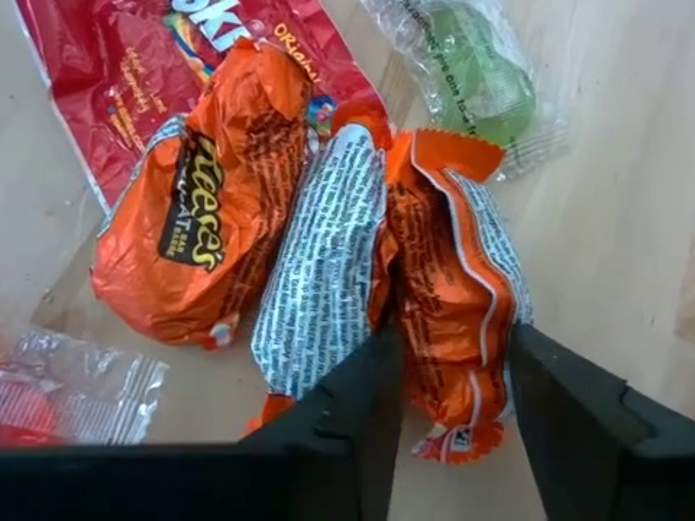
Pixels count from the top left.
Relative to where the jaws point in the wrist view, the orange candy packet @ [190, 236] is 2.7 cm up.
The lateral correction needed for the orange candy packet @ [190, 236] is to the left.
